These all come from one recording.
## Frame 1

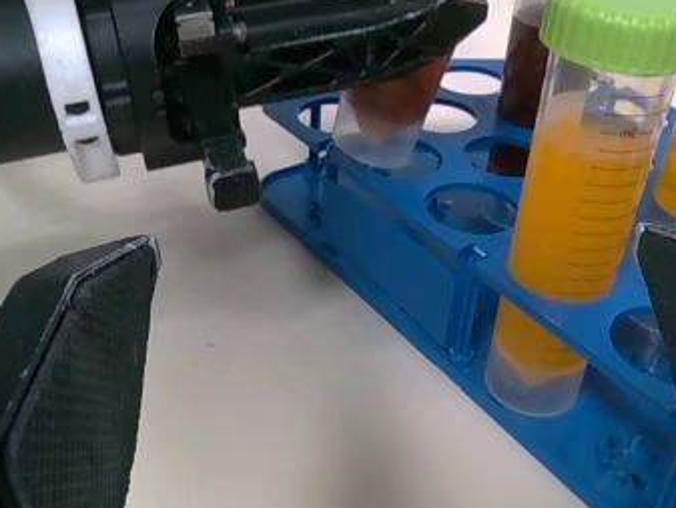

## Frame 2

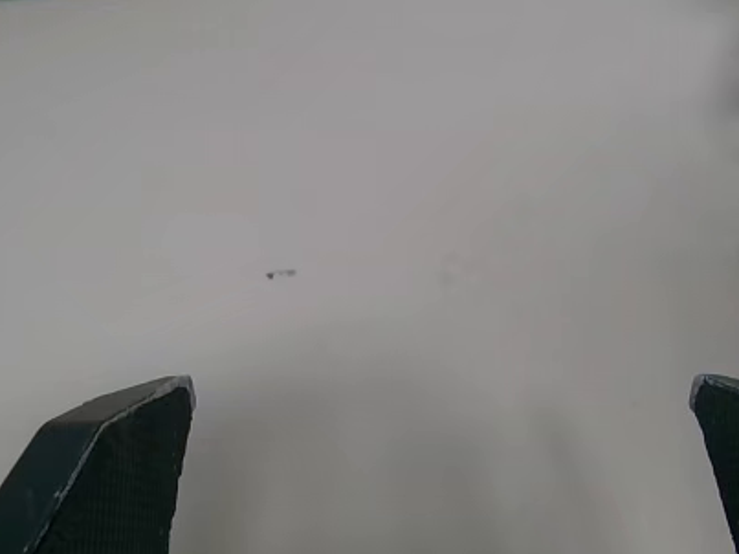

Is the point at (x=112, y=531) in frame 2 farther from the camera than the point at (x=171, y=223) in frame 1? no
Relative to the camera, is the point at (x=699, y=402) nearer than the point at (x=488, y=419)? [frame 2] yes
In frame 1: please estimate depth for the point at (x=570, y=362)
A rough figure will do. 21 cm
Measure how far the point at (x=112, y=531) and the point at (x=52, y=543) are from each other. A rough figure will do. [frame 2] 1 cm
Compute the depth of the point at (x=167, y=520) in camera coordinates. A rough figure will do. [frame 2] 9 cm
